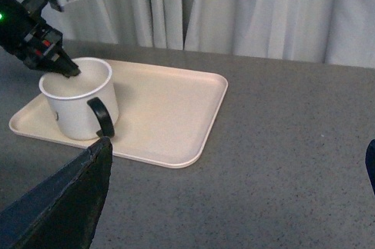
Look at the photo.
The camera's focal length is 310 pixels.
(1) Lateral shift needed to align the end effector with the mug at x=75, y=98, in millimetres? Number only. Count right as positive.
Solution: -186
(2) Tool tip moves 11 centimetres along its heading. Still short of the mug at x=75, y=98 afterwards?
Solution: Yes.
